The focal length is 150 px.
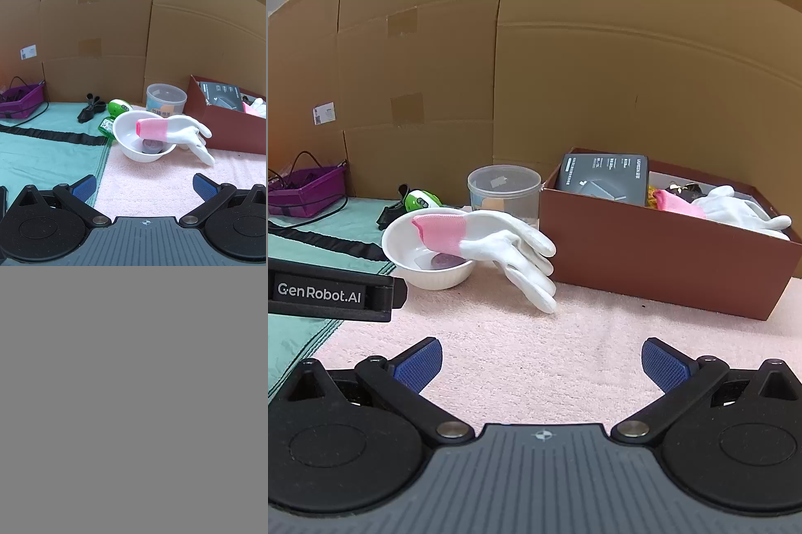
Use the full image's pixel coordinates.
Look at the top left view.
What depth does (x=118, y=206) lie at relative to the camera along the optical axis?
0.668ft

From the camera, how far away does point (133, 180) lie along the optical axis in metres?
0.24

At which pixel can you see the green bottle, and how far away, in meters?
[107, 125], 0.299 meters

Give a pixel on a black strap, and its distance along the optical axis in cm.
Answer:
(92, 108), 38.8 cm

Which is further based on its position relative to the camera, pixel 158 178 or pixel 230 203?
pixel 158 178

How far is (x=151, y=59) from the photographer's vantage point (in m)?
0.38

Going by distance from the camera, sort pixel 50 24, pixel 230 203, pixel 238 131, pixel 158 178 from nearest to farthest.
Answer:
1. pixel 230 203
2. pixel 158 178
3. pixel 238 131
4. pixel 50 24

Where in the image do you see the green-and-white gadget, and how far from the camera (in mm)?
(118, 106), 301 mm

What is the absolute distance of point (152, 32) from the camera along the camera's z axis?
33.7 cm

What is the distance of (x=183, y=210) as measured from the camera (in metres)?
0.20

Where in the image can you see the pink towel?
(159, 184)

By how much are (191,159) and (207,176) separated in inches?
1.89

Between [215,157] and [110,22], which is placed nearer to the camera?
[215,157]

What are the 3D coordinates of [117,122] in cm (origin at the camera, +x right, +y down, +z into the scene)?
(-2.8, -1.9, 27.5)

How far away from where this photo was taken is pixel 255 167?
0.26 meters

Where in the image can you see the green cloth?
(26, 151)

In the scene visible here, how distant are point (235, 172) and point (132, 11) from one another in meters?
0.46

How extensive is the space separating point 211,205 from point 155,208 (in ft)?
0.51

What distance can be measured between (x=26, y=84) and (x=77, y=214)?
57.4 centimetres

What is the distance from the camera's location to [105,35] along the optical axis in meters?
0.35

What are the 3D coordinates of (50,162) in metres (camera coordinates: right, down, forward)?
(-0.167, 0.056, 0.269)

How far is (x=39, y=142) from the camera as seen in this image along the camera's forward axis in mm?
314
